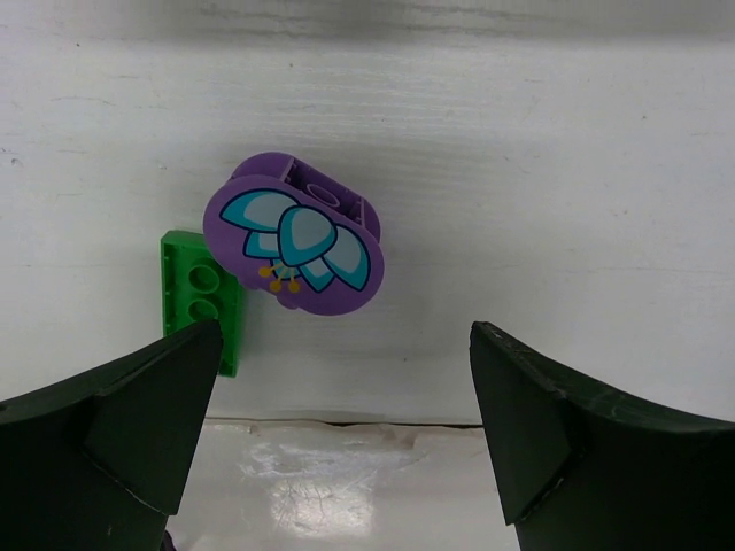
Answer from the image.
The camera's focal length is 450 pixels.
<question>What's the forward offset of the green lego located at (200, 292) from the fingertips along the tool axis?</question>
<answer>Still 0.030 m.</answer>
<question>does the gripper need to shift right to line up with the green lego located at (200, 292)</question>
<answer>no</answer>
